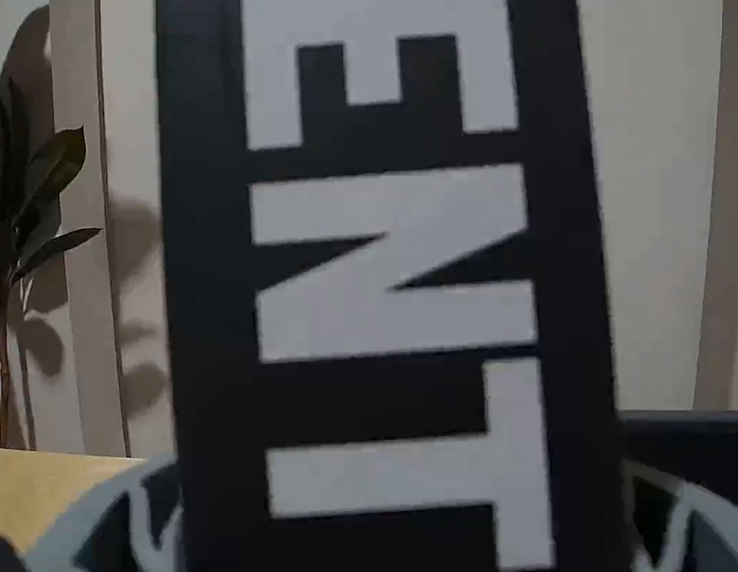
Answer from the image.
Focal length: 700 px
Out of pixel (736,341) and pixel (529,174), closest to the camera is pixel (529,174).
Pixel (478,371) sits 0.073 m from the camera.
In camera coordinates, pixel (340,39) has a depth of 0.074 m.
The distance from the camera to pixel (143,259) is 1.627 m.
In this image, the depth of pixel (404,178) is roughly 0.074 m.
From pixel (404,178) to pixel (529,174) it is 0.014 m.
